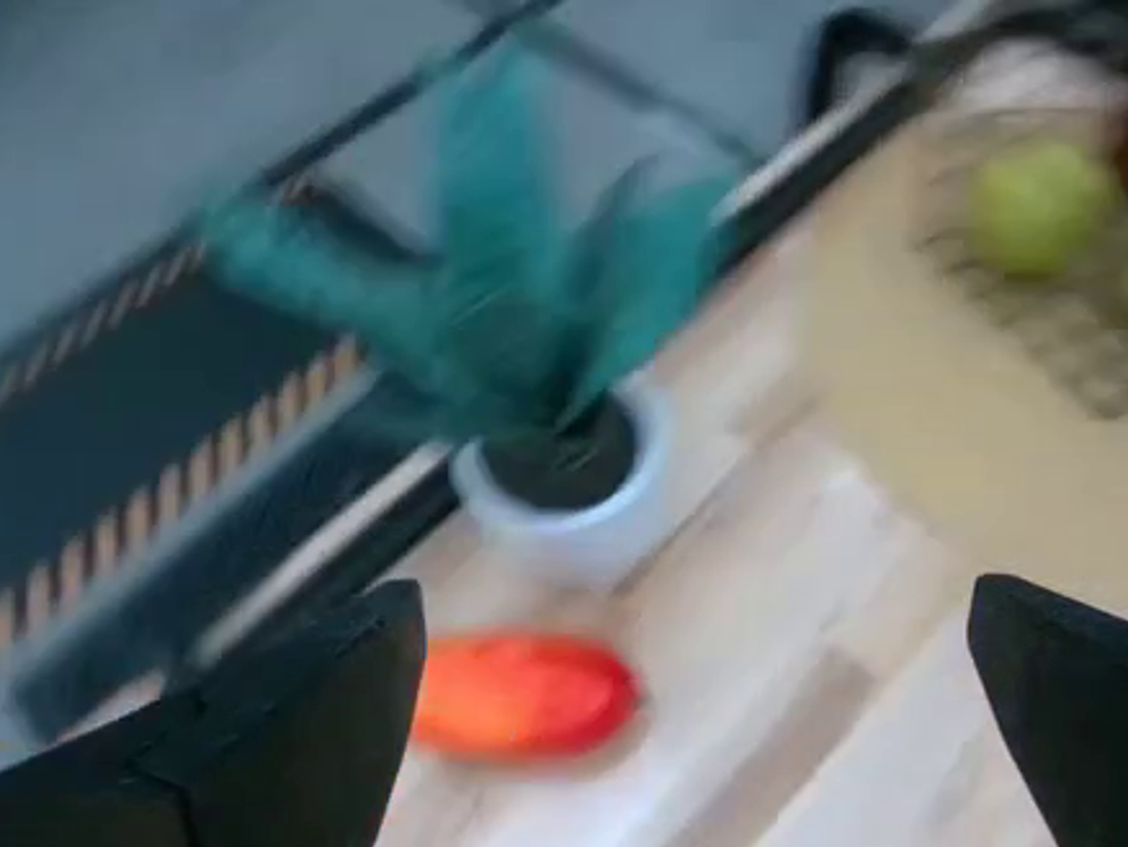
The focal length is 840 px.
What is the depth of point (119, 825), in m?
0.05
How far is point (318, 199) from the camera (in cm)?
183.1
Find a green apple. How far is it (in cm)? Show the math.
Location: (1044, 196)
Endpoints: (987, 160), (1084, 248)
Apparent size = √((1084 - 987)² + (248 - 160)²) = 131 px
Actual size ≈ 7.5 cm
Depth = focal length · actual size / apparent size = 840 · 7.5 / 131 = 48.1 cm
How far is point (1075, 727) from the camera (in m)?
0.08
